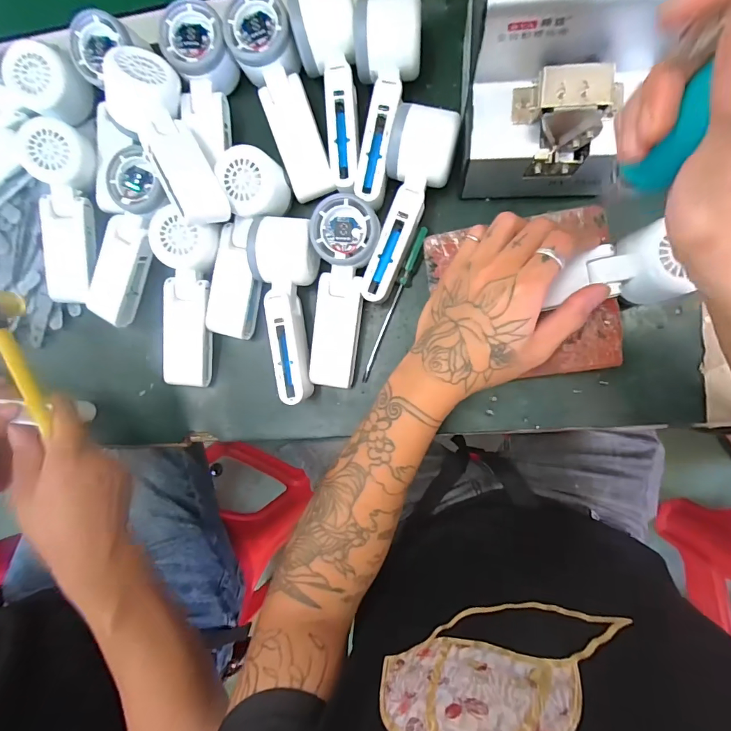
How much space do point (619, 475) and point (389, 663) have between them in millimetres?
367

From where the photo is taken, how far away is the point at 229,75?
38.7 centimetres

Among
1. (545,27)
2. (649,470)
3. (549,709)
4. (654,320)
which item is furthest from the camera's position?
(649,470)

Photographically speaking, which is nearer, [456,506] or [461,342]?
[461,342]

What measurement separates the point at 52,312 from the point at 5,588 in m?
0.436

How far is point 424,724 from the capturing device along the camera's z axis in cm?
22.6

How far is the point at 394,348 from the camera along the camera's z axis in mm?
398

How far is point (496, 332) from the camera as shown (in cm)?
28.2

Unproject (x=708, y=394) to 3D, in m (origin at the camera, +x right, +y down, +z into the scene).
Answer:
(0.295, 0.025, 0.352)

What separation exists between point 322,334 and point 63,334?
0.981 feet

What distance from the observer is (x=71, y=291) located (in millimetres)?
416

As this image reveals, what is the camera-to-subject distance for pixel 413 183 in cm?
35.3

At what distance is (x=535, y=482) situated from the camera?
0.524 m

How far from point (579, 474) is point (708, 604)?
701mm

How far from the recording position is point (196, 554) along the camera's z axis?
0.546 meters

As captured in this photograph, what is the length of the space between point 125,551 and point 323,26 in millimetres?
482

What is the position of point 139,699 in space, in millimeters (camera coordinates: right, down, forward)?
(-187, 276, 332)

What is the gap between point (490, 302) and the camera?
281 millimetres

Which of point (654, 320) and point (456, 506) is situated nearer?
point (654, 320)

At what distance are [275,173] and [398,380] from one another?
0.215m

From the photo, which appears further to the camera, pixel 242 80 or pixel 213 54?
pixel 242 80

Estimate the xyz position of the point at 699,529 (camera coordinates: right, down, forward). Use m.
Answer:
(0.750, 0.370, 0.914)

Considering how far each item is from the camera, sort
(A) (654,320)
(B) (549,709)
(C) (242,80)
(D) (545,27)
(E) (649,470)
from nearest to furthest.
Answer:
1. (B) (549,709)
2. (D) (545,27)
3. (A) (654,320)
4. (C) (242,80)
5. (E) (649,470)
